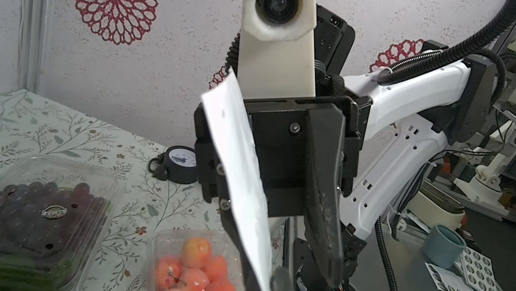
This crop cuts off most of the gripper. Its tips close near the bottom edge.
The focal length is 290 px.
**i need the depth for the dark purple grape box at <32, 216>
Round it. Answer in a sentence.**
Seen from the camera, the dark purple grape box at <32, 216> lies at a depth of 35 centimeters.

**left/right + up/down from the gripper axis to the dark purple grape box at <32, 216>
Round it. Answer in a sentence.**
To center the dark purple grape box at <32, 216> on the tool axis, the gripper moves 29 centimeters left and 17 centimeters down.

